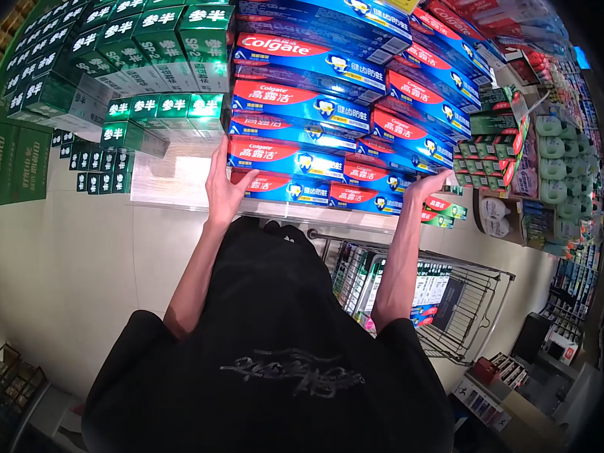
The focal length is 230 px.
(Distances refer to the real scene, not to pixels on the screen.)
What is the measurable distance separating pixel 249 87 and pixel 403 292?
44.7 cm

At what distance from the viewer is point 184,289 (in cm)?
36.2

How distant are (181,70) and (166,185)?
335 millimetres

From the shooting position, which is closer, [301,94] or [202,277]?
[301,94]

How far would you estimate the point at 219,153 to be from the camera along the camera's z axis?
37.7cm

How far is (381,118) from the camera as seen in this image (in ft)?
1.270

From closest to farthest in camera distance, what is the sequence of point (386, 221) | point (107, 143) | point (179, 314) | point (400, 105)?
point (107, 143) < point (179, 314) < point (400, 105) < point (386, 221)

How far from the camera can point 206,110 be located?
0.304 meters

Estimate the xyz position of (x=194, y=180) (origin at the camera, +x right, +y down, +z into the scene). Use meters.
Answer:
(-0.264, -0.116, 0.526)

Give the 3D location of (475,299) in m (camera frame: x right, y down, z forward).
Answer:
(0.890, 0.352, 0.890)

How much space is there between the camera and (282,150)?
433mm

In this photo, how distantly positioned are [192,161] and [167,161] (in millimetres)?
66

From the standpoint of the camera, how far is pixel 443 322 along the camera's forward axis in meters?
1.023

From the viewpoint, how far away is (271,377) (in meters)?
0.198

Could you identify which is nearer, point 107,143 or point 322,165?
point 107,143

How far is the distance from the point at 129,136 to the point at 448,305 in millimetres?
1426

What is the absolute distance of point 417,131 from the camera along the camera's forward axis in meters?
0.412

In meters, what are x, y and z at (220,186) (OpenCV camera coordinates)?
(-0.139, -0.070, 0.377)

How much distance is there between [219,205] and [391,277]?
34.8 cm

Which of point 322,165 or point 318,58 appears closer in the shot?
point 318,58

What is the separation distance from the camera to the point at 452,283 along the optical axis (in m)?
1.033

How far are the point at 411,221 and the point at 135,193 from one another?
0.666 metres

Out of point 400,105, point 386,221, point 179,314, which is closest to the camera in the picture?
point 179,314
